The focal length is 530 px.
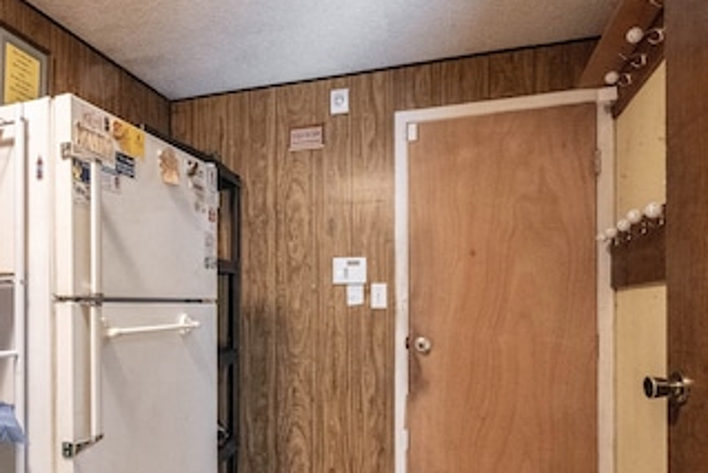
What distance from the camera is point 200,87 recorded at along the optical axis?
108 inches

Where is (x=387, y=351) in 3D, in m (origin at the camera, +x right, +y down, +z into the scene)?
(0.13, 0.56, 2.55)

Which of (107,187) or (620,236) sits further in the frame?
(620,236)

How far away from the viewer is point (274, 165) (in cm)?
273

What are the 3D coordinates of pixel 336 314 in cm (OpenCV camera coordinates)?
(-12, 40, 261)

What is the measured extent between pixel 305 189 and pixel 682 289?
180cm

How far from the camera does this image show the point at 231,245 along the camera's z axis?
2601mm

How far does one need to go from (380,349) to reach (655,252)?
113 cm

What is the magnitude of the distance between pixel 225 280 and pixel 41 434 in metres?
1.62

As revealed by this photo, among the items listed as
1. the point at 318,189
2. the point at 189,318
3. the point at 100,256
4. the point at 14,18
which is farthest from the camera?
the point at 318,189

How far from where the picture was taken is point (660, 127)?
1.95 m

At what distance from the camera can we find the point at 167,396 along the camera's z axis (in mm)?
1366

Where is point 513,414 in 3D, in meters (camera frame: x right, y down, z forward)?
(0.66, 0.79, 2.42)

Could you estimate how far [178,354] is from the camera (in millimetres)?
1440

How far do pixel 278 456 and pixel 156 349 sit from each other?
1.48m

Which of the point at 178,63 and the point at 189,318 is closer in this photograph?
the point at 189,318

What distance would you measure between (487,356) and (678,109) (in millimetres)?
1469

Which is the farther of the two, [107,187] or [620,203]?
[620,203]

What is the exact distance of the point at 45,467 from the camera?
1.00 metres

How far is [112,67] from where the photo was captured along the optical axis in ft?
7.80

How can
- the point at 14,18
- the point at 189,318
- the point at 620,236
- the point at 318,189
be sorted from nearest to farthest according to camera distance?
the point at 189,318
the point at 14,18
the point at 620,236
the point at 318,189

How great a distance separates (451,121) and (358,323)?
3.30 feet

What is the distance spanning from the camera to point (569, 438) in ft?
7.79
